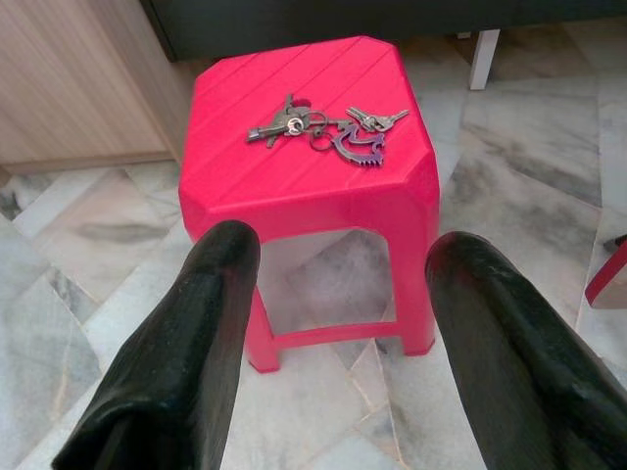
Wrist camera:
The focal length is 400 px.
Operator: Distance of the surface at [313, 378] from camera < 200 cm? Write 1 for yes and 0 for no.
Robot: 1
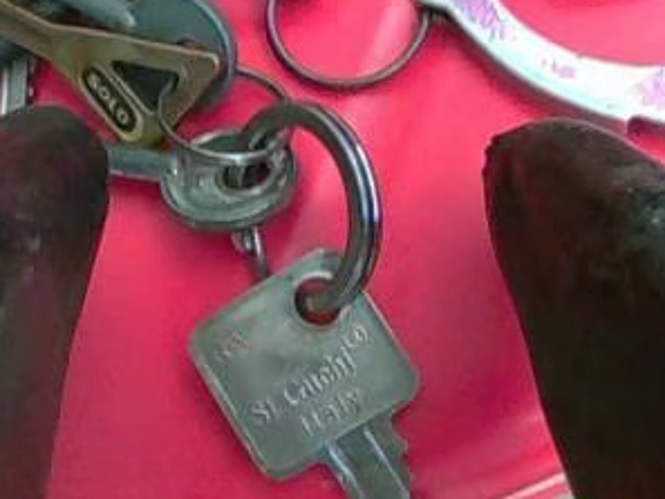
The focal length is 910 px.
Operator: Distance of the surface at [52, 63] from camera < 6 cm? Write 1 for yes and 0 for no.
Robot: 0
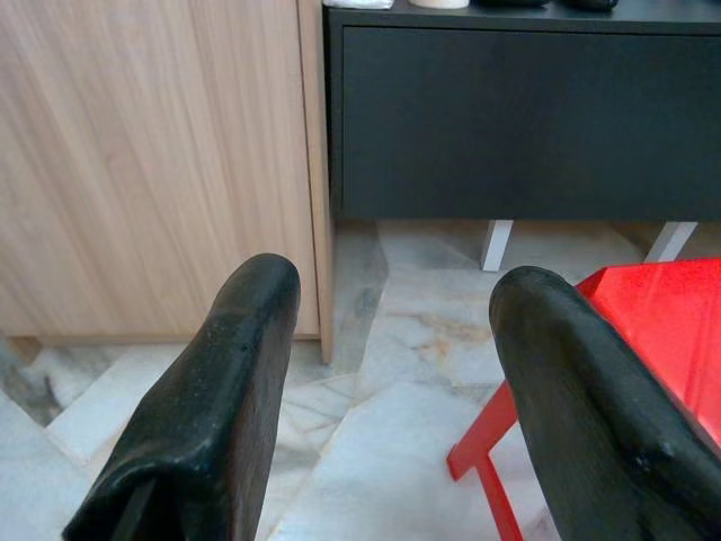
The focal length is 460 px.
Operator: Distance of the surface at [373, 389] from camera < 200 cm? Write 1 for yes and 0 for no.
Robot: 1
